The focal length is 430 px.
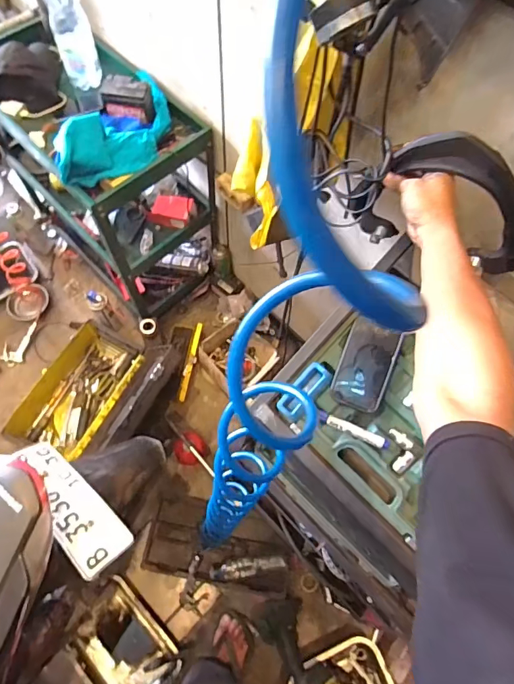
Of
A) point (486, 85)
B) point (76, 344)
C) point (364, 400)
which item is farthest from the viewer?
point (76, 344)

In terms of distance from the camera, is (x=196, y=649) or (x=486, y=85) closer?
(x=486, y=85)

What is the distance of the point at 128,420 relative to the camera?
3.893ft

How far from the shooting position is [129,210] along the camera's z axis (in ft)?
4.524

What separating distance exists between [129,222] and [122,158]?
16.34 inches

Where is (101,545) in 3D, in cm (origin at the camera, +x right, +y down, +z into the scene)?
(-28.2, 36.5, 78.9)

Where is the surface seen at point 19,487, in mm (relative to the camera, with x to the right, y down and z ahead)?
(-345, 208, 624)

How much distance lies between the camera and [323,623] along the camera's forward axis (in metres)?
1.344

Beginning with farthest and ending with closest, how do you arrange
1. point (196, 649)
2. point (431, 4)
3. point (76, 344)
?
point (76, 344) > point (196, 649) > point (431, 4)

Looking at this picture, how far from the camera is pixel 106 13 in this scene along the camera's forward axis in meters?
1.078

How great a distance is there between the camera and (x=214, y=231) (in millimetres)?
1507

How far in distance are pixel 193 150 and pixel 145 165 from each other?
14.1 centimetres

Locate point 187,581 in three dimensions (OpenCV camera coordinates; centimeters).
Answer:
(-21.5, 73.2, 135.7)

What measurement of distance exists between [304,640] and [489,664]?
4.433 ft

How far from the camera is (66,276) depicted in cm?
172.4

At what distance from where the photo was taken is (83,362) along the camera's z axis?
1.588 m

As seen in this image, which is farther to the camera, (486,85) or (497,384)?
(486,85)

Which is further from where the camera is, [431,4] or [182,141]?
[182,141]

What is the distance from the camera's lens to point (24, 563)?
602 millimetres

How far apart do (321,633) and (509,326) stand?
113.4cm

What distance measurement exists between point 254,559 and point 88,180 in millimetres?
1174

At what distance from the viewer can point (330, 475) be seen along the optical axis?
2.393 feet

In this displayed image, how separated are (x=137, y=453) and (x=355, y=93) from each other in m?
0.875
